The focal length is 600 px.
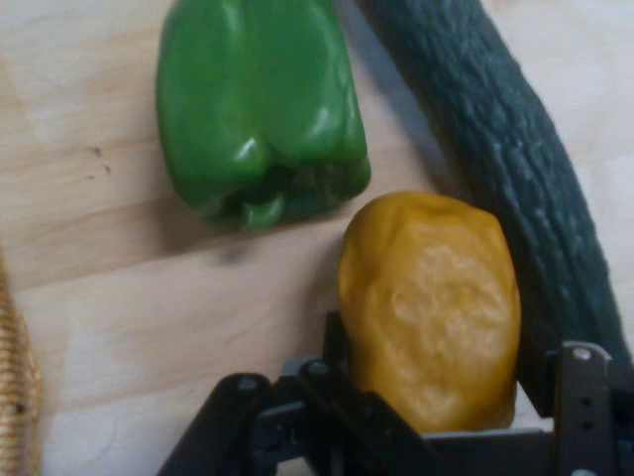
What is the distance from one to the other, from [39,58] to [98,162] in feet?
0.16

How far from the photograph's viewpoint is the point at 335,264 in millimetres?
217

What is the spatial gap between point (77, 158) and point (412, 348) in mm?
145

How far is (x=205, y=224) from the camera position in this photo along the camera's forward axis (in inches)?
8.60

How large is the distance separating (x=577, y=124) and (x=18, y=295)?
211 mm

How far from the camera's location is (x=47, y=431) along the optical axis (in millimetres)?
208

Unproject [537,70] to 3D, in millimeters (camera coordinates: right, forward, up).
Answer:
(82, 227, 62)

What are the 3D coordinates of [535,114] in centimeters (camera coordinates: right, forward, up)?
(7.0, 19.5, 4.0)

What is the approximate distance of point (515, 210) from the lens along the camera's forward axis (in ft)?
0.63

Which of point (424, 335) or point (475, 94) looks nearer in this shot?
point (424, 335)

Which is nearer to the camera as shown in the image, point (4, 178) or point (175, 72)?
point (175, 72)

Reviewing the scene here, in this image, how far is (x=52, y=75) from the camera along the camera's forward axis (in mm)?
227

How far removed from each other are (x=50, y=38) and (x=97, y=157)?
51 millimetres

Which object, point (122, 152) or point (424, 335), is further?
point (122, 152)

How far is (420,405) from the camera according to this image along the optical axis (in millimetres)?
144

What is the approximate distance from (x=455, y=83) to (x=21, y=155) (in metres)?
0.16

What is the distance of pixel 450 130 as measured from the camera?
204 mm

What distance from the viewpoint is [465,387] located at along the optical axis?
0.483ft

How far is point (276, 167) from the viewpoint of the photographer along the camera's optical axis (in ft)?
0.58

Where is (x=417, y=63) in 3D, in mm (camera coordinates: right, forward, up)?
(34, 204, 59)

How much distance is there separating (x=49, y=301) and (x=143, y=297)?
0.107ft
